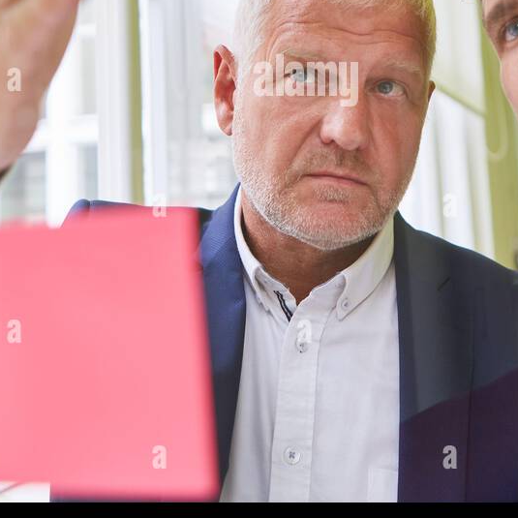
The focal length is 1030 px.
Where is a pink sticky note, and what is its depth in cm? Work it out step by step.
Location: (96, 356)
Edge pixels: (71, 217), (121, 497)
Span in pixels = √((121 - 71)² + (497 - 217)²) = 284 px
True span ≈ 8.6 cm
Distance from the camera = focal length · true span / span in pixels = 1030 · 8.6 / 284 = 31.2 cm
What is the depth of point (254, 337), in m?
0.308
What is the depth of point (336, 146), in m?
0.298
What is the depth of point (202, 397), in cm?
30.5
